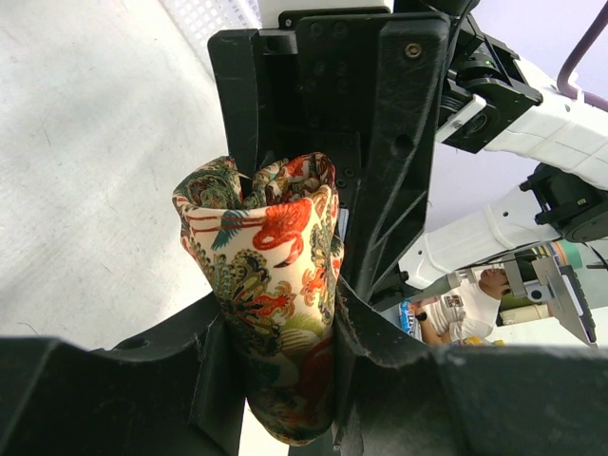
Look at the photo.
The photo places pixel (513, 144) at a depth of 0.284 m.
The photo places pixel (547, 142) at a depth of 0.291 m.
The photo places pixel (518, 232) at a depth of 0.427 m.
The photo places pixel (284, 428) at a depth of 0.113 m.
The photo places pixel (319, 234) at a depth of 0.092 m.
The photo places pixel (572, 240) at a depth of 0.400 m.
